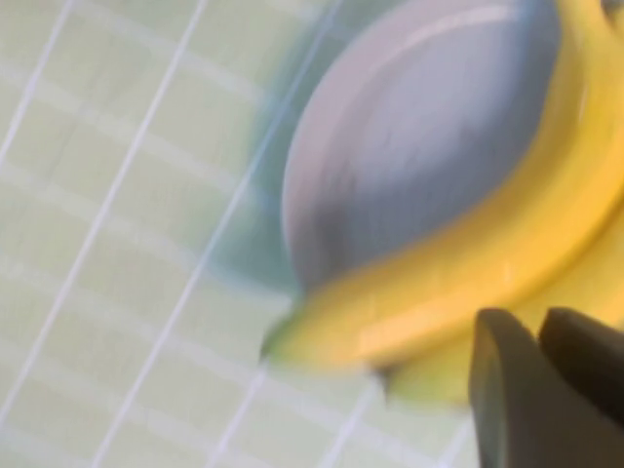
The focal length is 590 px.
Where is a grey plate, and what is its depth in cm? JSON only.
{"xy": [421, 117], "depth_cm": 26.2}
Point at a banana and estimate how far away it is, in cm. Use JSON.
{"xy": [400, 306], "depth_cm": 22.6}
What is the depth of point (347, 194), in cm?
26.7
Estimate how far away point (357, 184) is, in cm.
26.6
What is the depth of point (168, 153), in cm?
26.6
